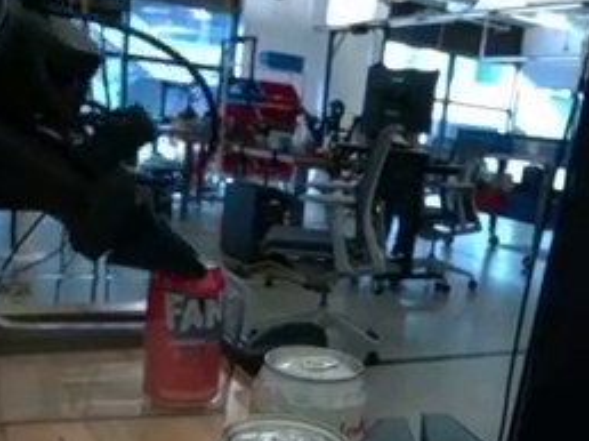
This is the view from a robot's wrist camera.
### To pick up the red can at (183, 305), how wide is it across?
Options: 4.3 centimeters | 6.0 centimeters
6.0 centimeters

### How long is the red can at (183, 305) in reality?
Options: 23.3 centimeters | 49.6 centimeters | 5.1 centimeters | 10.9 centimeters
10.9 centimeters

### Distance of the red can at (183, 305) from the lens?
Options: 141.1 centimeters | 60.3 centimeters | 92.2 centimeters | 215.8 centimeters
60.3 centimeters

